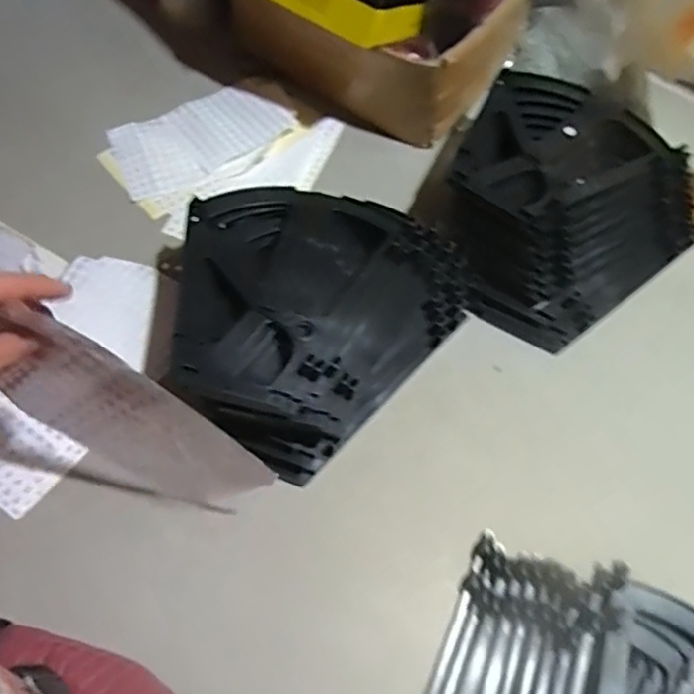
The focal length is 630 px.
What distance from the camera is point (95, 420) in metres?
0.471

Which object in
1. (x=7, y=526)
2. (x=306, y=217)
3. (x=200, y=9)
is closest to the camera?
(x=7, y=526)

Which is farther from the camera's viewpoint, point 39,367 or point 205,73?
point 205,73

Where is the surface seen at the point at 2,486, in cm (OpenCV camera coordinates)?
(-30.7, 12.6, 54.8)

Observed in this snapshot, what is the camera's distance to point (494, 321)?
26.07 inches

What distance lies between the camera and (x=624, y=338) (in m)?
0.693

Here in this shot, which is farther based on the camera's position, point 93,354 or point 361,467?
point 361,467

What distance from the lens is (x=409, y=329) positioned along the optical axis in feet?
2.091

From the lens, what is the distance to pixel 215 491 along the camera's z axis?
513mm

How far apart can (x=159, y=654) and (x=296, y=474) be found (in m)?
0.198

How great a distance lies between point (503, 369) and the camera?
656 millimetres

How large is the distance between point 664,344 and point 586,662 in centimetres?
38.3

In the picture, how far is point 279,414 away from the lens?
0.537m

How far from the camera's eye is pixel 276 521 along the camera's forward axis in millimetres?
567

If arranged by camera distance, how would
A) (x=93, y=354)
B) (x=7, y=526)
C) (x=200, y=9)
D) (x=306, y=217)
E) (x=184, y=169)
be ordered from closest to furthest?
(x=93, y=354) → (x=7, y=526) → (x=306, y=217) → (x=184, y=169) → (x=200, y=9)

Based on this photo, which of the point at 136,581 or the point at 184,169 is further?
the point at 184,169

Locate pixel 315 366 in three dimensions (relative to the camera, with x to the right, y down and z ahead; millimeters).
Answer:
(-27, 18, 536)

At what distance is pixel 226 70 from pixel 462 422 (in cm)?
61.0

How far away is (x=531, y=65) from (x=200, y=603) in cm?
75.1

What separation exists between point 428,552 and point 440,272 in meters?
0.279

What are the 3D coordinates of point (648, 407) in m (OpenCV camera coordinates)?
(0.324, 0.067, 0.682)

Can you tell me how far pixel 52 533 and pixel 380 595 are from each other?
0.305 m

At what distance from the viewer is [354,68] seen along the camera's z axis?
85.8 cm
